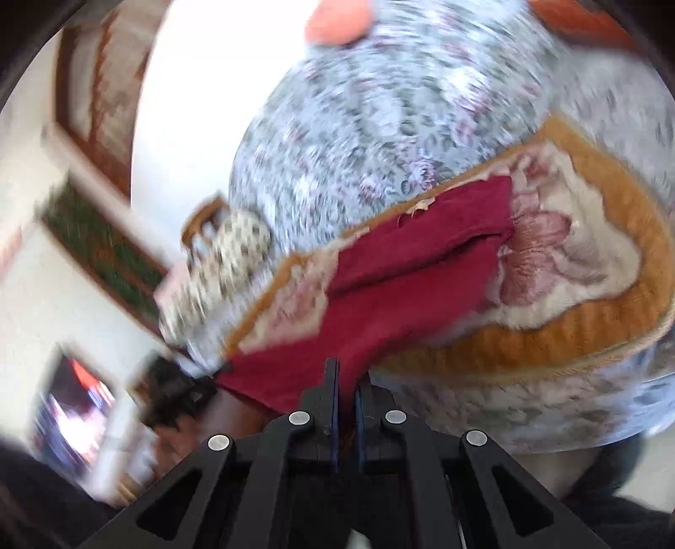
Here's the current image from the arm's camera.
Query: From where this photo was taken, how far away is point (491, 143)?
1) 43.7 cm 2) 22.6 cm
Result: 1) 43.7 cm
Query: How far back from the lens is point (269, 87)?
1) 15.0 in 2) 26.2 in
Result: 2) 26.2 in
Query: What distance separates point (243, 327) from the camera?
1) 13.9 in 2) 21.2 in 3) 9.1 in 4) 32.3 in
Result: 4) 32.3 in
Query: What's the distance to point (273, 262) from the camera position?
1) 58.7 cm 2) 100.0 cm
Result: 2) 100.0 cm
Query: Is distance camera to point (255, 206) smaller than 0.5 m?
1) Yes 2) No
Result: 2) No
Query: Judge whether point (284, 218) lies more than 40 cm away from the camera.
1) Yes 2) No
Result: 1) Yes
